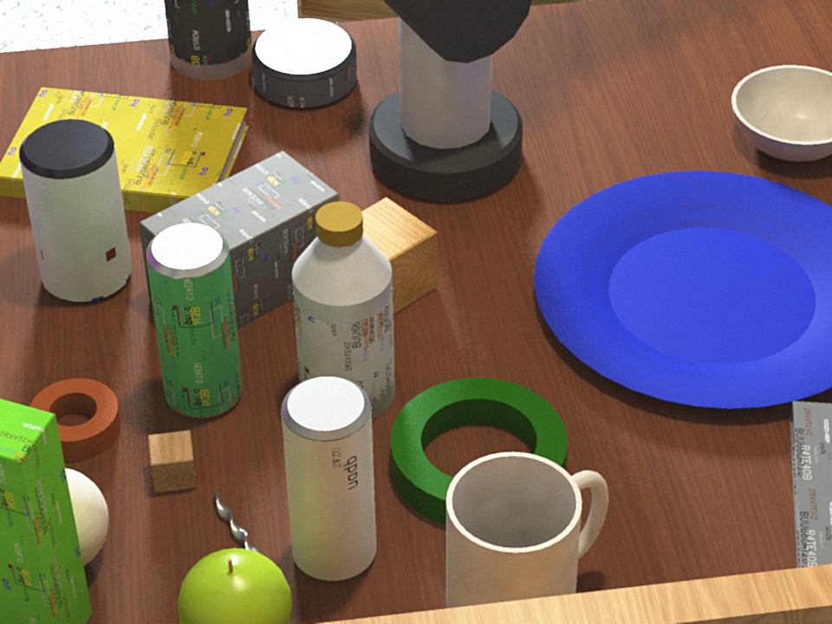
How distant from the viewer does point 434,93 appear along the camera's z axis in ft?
4.90

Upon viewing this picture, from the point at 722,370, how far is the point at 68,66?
627 millimetres

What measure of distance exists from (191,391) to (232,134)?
296 millimetres

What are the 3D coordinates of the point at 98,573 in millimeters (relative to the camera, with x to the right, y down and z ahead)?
(-200, 164, 1265)

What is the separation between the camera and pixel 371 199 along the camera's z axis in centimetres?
153.8

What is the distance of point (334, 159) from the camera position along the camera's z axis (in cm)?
157.6

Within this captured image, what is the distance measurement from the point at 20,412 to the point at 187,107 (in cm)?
52.3

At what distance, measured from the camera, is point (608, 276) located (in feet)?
4.80

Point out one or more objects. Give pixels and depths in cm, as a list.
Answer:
- can (304, 64): 161.1 cm
- mug (517, 518): 122.5 cm

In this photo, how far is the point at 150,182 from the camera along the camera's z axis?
1.53m

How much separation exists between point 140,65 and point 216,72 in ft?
0.23

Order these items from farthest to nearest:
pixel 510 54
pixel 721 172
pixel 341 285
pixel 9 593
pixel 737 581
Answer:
pixel 510 54 > pixel 721 172 > pixel 341 285 > pixel 9 593 > pixel 737 581

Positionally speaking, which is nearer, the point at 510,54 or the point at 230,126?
the point at 230,126

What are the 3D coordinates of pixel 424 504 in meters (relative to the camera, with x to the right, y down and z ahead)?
(0.005, 0.124, 1.291)

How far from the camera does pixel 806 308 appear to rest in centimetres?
143.5

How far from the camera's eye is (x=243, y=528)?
1.29 meters

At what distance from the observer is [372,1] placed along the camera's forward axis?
102.05 inches

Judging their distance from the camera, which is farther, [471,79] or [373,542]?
[471,79]
